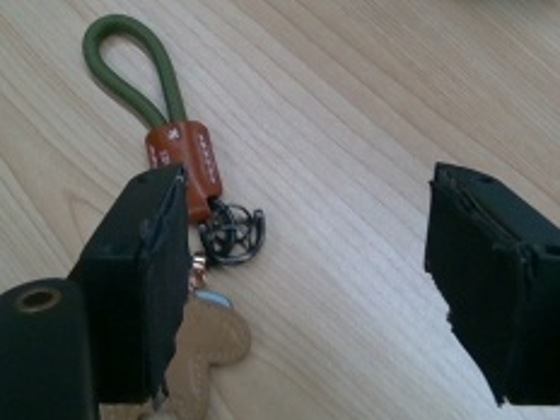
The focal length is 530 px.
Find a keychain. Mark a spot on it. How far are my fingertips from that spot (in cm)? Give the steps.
Where the fingertips would meet: pixel (306, 203), depth ≈ 11.2 cm
Keychain: pixel (232, 228), depth ≈ 19.5 cm
Ahead = object depth - fingertip depth = 19.5 - 11.2 = 8.3 cm
Right of the fingertips ≈ -2.1 cm
Down from the fingertips ≈ 1.4 cm
Distance = sqrt(ahead^2 + right^2 + down^2) = sqrt(8.3^2 + (-2.1)^2 + 1.4^2) = 8.7 cm
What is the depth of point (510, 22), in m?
0.235
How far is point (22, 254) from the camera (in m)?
0.202
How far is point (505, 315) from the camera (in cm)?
7.3
